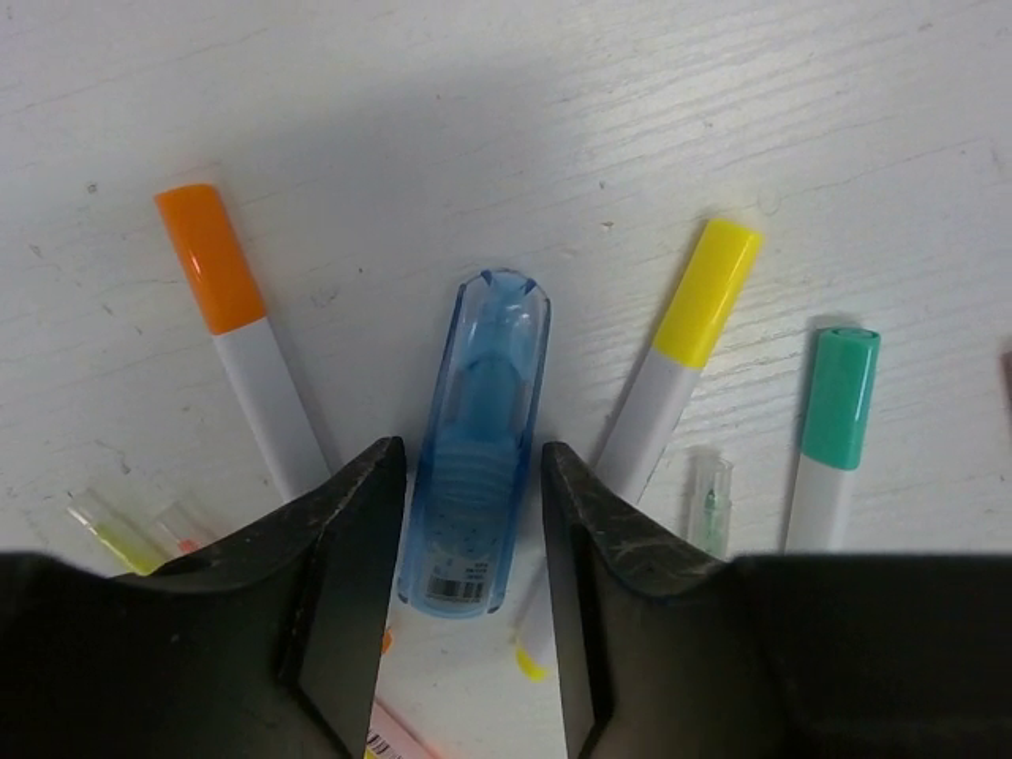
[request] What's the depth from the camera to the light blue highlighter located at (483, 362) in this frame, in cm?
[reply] 13.3 centimeters, roughly.
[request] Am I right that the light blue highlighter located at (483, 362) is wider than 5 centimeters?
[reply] No.
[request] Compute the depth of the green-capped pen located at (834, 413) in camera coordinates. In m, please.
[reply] Estimated at 0.139 meters.
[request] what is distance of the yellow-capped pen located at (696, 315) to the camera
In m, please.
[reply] About 0.131 meters.
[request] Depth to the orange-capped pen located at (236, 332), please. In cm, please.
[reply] Approximately 13.4 centimeters.
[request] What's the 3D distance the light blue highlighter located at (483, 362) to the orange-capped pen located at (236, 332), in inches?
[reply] roughly 2.1 inches
